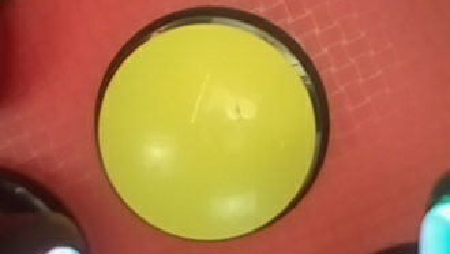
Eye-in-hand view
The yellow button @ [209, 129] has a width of 6.9 centimetres.
